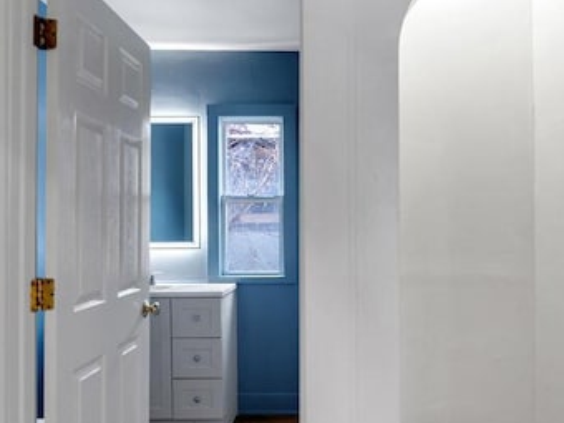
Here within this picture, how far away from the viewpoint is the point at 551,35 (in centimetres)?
214

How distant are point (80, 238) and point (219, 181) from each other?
2358mm

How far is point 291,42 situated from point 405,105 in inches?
81.5

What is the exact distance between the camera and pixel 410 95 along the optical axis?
2.29 m

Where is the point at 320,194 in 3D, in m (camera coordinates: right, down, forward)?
(0.11, -0.04, 1.72)

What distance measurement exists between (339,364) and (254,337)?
103 inches

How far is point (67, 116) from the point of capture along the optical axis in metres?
1.93

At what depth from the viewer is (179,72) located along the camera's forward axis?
4.41m

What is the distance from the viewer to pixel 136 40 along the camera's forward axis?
2.54 metres

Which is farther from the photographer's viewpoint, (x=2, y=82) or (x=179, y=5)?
(x=179, y=5)

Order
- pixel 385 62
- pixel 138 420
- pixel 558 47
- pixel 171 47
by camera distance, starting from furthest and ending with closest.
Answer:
pixel 171 47
pixel 138 420
pixel 558 47
pixel 385 62

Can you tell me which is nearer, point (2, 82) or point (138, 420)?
point (2, 82)

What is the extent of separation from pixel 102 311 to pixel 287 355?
2.28 m

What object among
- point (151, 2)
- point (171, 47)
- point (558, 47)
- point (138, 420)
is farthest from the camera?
point (171, 47)

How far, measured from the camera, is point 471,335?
2.25 m

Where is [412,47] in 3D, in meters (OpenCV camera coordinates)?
(0.48, -0.60, 2.29)

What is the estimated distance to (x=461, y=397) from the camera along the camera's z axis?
7.35ft

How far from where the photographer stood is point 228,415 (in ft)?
12.7

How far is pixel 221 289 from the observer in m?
3.85

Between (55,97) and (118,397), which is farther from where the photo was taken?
(118,397)

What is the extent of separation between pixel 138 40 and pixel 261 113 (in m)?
1.85

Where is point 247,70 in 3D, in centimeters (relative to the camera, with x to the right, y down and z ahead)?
(-23, -98, 438)

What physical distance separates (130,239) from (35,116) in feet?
2.32
